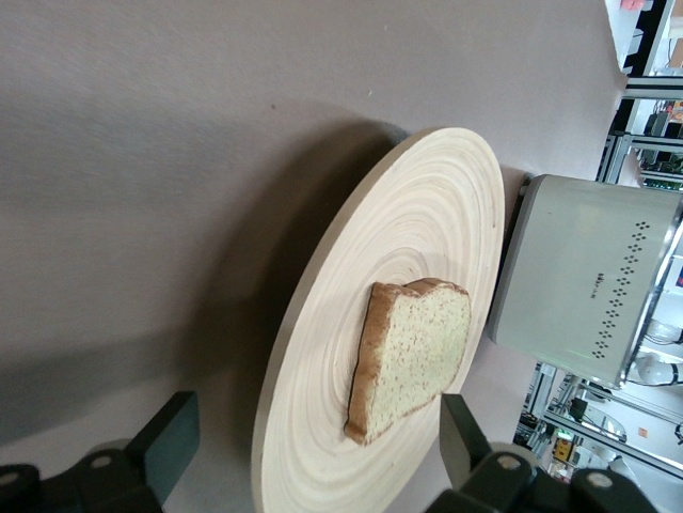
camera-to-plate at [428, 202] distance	28 centimetres
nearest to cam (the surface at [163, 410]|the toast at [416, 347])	the surface at [163, 410]
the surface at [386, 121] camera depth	26 centimetres
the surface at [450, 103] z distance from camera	33 centimetres
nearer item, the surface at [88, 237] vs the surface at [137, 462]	the surface at [137, 462]
